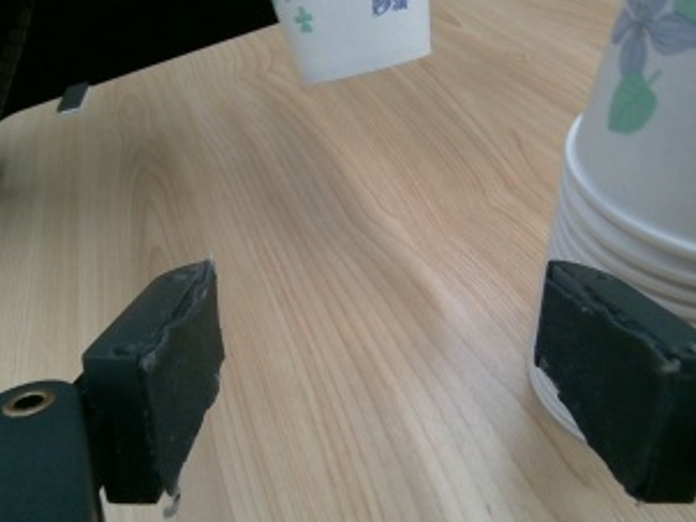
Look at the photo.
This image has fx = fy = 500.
The camera is separated from point (297, 384) by 21.2 centimetres.
The camera is separated from point (535, 26) by 39.6 centimetres.
The camera is separated from point (586, 160) by 12.2 centimetres.
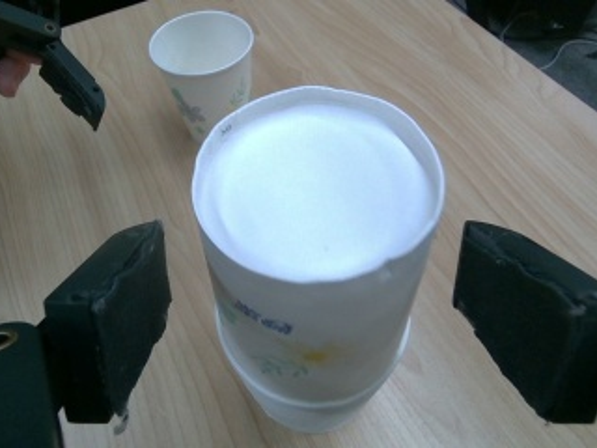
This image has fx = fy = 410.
The camera is separated from point (499, 322) by 8.4 centimetres.
The camera is separated from point (504, 148) by 32.0 centimetres.
The camera is separated from point (569, 210) by 28.9 centimetres.
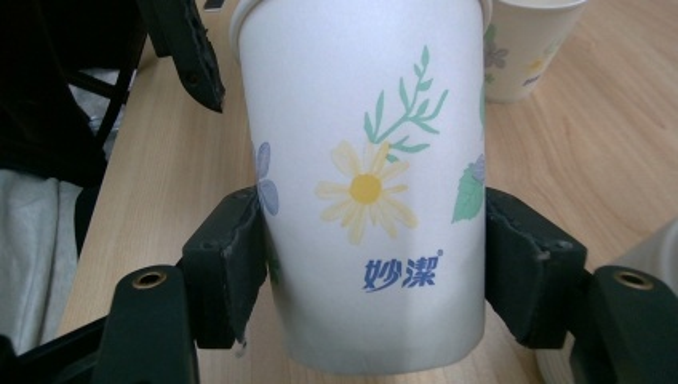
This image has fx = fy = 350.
The camera is separated from point (426, 221) by 7.0 centimetres.
The camera is separated from point (408, 223) by 6.9 centimetres.
The camera is separated from point (299, 215) by 7.3 centimetres.
